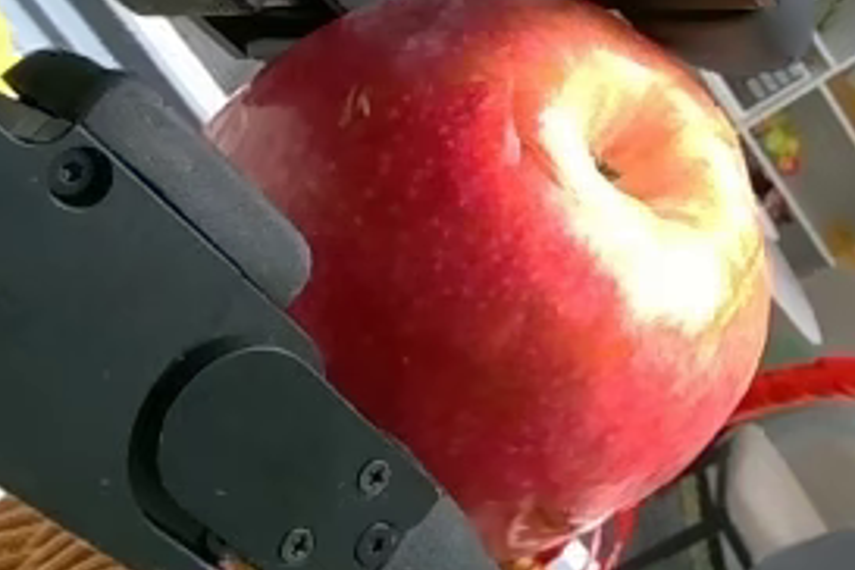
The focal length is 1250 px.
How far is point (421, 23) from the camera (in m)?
0.138
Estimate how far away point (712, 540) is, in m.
3.309
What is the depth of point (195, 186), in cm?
9.4
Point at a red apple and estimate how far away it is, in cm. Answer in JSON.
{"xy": [518, 192], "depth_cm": 12.8}
